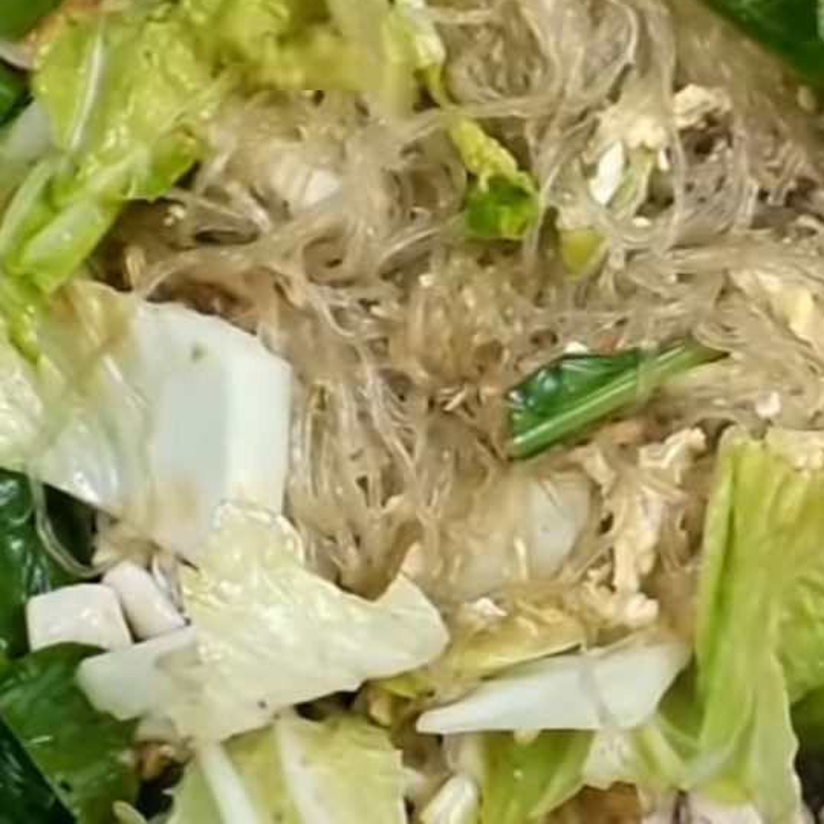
<question>What's the 3D distance point (723, 80) to the stir-fried glass vermicelli @ (616, 182) (cm)?</question>
<answer>3.1 cm</answer>
<question>What is the distance between the camera and the stir-fried glass vermicelli @ (616, 182) (cm)?</question>
<answer>69.5 cm</answer>
<question>Say the depth of the green stem @ (600, 396). Answer in cm.</question>
<answer>67.6 cm</answer>
<question>Could you estimate how far point (337, 399) is from the camera (cm)?</question>
<answer>69.3 cm</answer>
